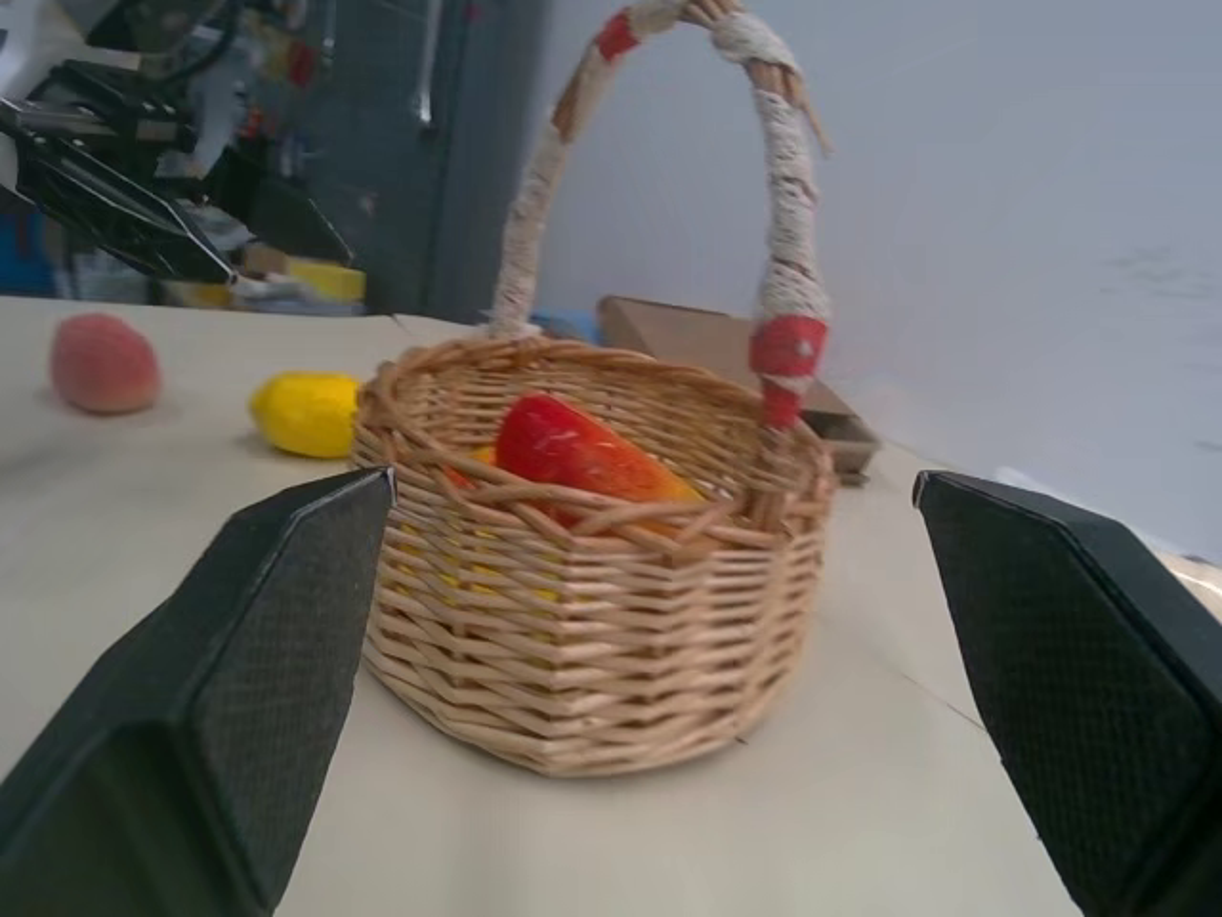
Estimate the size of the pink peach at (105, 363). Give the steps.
True span ≈ 6.3 cm
Edge pixels: (105, 312), (105, 415)
Span in pixels = 415 − 312 = 103 px
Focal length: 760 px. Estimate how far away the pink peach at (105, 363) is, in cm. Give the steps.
Distance from the camera = focal length × true span / span in pixels = 760 × 6.3 / 103 = 46.5 cm
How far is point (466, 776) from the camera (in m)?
0.247
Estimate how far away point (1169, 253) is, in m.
0.621
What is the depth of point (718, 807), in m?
0.256
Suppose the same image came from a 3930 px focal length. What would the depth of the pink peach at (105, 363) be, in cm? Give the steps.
Distance from the camera = focal length × true span / span in pixels = 3930 × 6.3 / 103 = 240.4 cm
